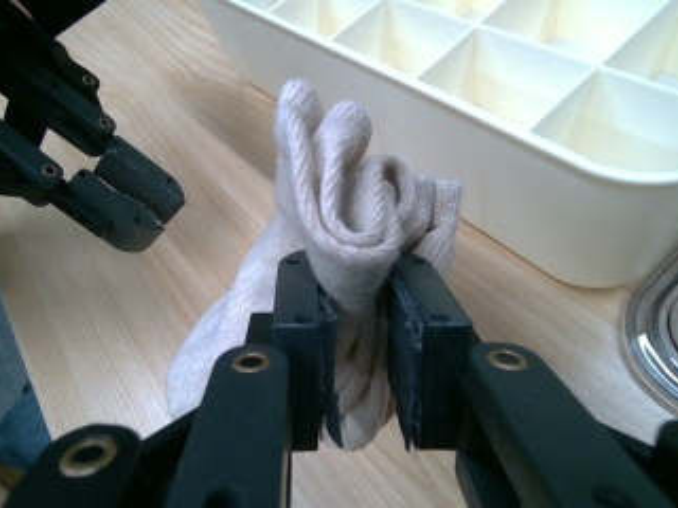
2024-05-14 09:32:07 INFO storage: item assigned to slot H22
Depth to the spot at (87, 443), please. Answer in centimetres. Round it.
5 centimeters.
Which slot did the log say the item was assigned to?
H22
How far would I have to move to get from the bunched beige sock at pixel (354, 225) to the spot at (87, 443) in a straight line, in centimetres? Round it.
5 centimeters.
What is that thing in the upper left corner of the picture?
Another black robot gripper
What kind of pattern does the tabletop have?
Light wood grain
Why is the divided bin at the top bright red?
The divided bin is actually off-white, not red.
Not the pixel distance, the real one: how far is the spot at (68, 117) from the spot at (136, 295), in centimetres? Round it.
10 centimeters.
